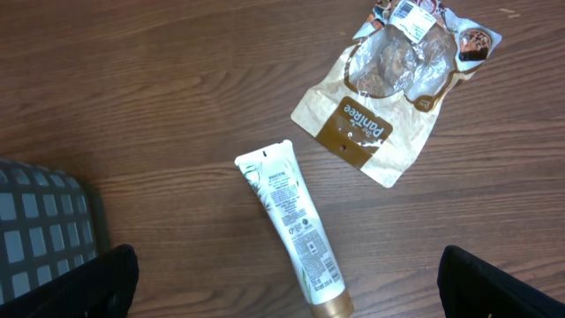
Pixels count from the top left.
| fingers to the packet seen at (x=367, y=111) forward along the gripper's pointing direction | 10.8in |
| the tube seen at (x=267, y=166) left/right from fingers | left by 0.8in |
| the tube seen at (x=267, y=166) ahead of fingertips along the gripper's pointing direction | 9.3in |
| the packet seen at (x=367, y=111) horizontal side vs hand | right |
